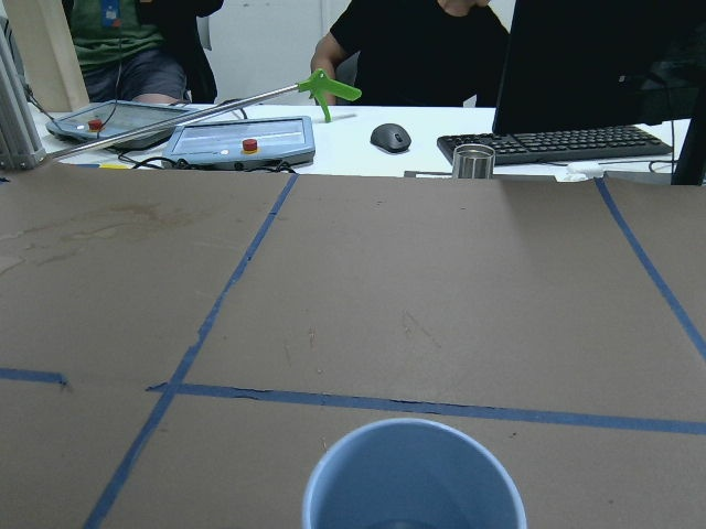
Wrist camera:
(1) Where along the depth axis is pixel (530, 345), counting from the camera?
Solution: roughly 40.3 centimetres
(2) Verify: pixel (678, 331) has smaller depth from the camera than pixel (655, 32). Yes or no?
Solution: yes
(3) Does pixel (673, 198) or pixel (73, 74) sit farther from the camera?
Solution: pixel (73, 74)
(4) I'd like the distance from the camera to pixel (357, 117).
Solution: roughly 125.5 centimetres
